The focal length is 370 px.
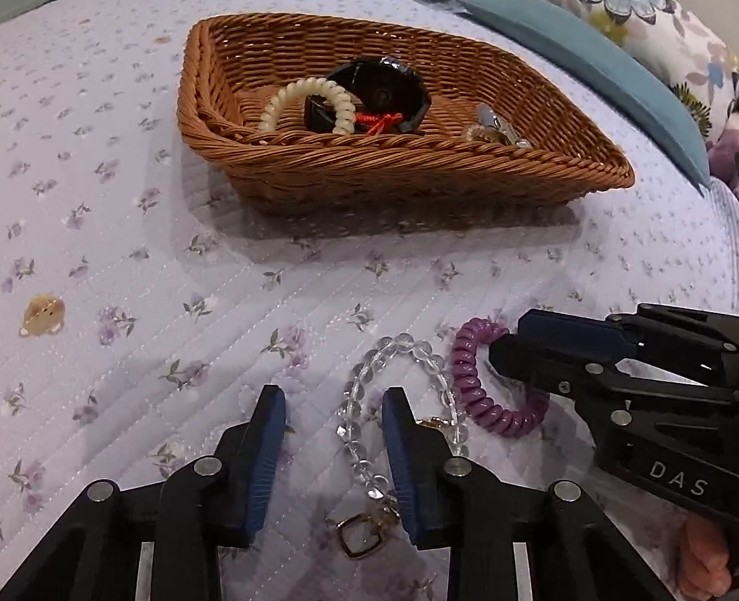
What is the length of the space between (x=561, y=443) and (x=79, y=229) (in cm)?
24.4

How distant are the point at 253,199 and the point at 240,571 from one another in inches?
5.97

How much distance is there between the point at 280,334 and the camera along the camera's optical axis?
135 mm

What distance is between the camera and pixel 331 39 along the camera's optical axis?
22.7 cm

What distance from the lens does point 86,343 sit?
0.348 ft

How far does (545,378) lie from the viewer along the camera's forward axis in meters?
0.13

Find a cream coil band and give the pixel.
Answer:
(302, 102)

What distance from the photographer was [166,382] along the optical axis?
4.36 inches

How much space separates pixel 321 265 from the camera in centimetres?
16.0

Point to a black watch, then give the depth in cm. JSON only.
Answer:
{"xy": [386, 84], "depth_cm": 18.7}

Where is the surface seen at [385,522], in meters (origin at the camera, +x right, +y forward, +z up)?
(0.007, 0.108, -0.074)

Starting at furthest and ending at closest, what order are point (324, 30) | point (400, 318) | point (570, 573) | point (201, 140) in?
point (324, 30)
point (400, 318)
point (201, 140)
point (570, 573)

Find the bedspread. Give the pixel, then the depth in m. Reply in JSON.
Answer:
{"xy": [76, 281], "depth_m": 0.117}

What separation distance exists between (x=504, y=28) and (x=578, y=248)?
0.61 metres

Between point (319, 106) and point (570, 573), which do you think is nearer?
point (570, 573)

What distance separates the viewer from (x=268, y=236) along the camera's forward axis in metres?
0.16

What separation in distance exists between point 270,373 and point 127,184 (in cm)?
12.7

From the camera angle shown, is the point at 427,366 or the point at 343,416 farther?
the point at 427,366

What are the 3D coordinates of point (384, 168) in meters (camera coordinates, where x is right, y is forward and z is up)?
(0.006, 0.130, 0.048)

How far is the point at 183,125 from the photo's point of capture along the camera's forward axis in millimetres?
112

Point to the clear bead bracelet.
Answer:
(404, 343)
